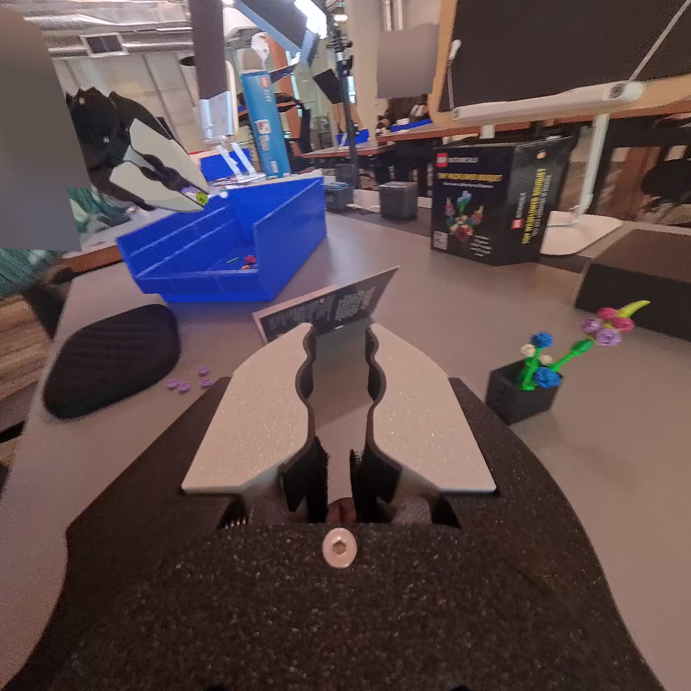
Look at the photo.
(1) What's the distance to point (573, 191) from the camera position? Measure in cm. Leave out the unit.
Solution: 278.0
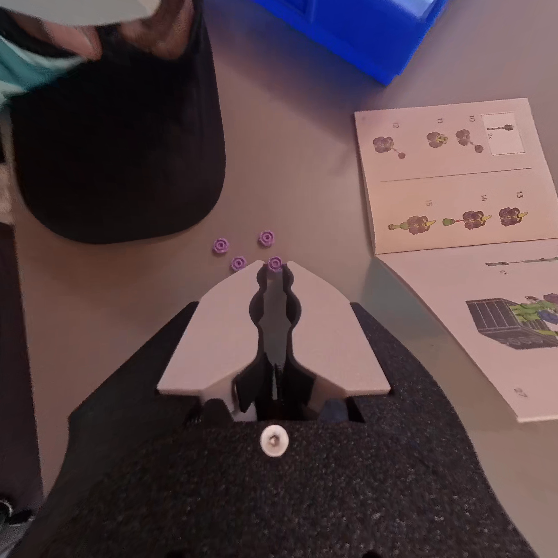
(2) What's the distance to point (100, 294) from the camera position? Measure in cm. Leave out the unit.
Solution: 15.0
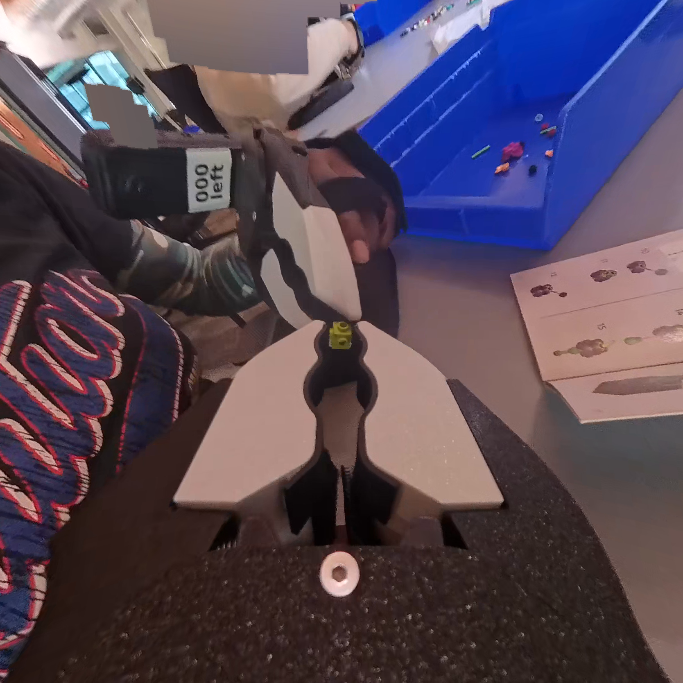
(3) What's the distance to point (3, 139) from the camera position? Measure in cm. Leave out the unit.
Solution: 283.6
